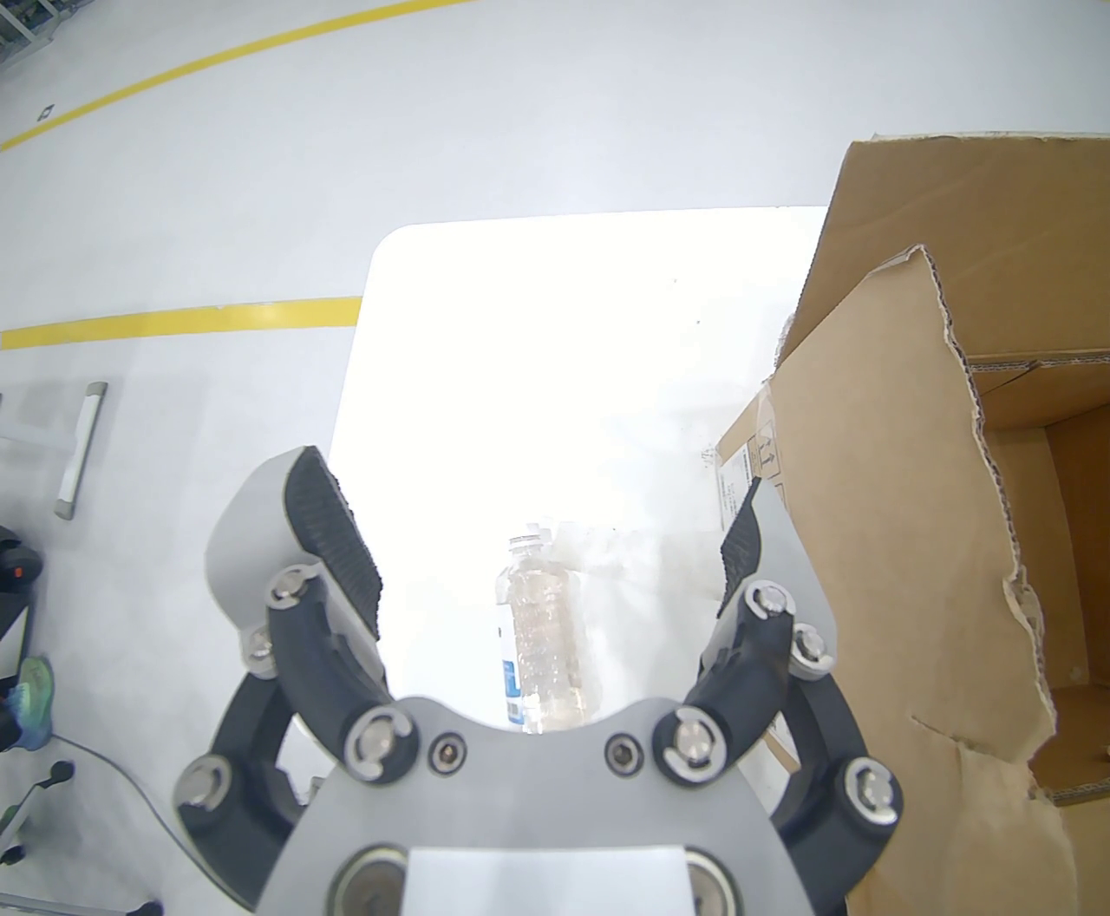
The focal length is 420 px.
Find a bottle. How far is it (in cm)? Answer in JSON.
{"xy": [538, 586], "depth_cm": 39.1}
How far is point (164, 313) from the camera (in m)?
1.383
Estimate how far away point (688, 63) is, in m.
1.255
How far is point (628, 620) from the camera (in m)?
0.372
